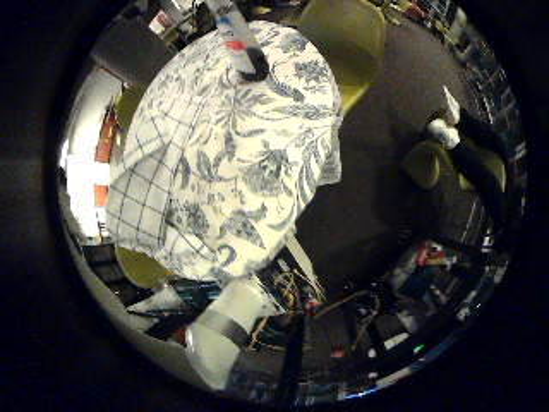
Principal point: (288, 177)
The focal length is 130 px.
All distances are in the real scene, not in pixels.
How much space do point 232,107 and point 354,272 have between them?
131.1 cm

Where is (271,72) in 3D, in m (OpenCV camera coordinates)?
(-0.045, -0.216, 0.238)

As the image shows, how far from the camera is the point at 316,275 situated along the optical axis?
833mm

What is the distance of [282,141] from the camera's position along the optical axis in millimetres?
217

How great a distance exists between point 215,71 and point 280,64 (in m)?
0.192

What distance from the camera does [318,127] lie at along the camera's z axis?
213 millimetres

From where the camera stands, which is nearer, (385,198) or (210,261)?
(210,261)

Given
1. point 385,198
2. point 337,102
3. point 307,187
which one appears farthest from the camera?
point 385,198

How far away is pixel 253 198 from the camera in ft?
0.696

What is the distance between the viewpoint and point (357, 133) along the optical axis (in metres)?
0.989

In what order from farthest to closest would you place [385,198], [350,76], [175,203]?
[385,198]
[350,76]
[175,203]

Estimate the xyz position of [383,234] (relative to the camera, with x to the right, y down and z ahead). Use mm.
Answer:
(750, 514, 859)

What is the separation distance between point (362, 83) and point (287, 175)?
646 millimetres

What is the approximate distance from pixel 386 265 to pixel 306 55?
1.386 metres

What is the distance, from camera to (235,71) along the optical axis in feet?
0.830

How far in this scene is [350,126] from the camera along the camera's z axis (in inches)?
39.50

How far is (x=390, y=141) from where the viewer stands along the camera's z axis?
3.083ft

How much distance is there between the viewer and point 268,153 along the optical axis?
218 mm

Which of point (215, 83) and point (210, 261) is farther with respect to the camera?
point (215, 83)

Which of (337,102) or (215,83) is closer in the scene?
(215,83)

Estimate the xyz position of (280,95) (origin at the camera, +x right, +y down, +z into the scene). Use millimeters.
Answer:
(-23, -149, 228)

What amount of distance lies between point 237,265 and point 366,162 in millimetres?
1061

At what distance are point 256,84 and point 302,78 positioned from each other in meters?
0.099
